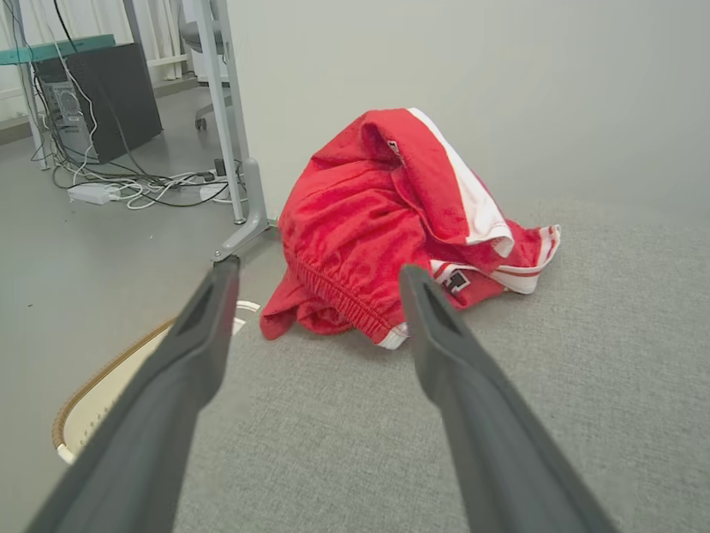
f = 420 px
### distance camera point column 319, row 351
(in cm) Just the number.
29.1

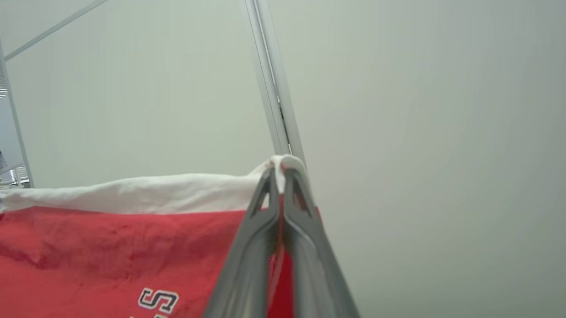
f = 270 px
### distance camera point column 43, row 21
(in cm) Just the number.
96.7

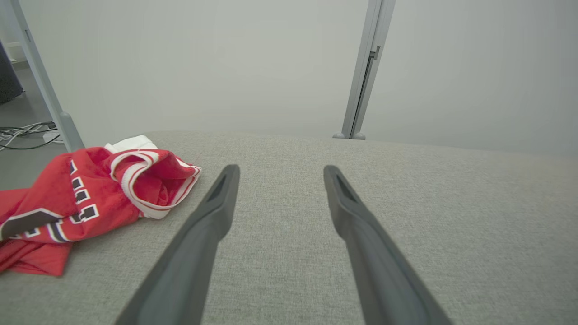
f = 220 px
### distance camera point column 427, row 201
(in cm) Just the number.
26.8

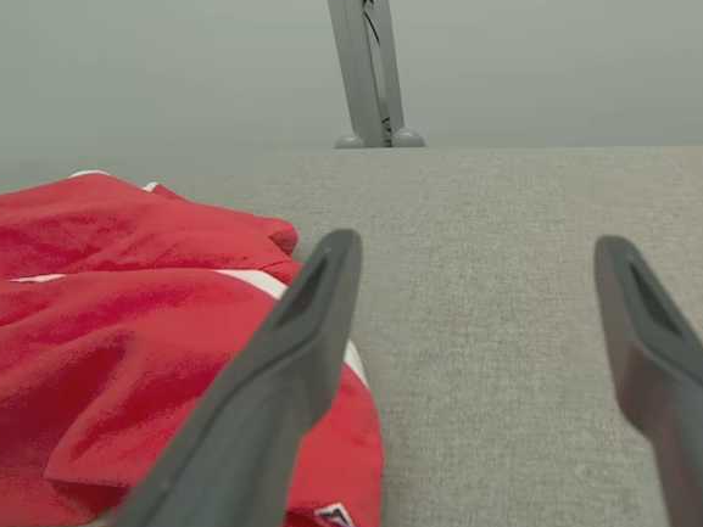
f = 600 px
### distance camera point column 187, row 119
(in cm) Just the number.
80.1

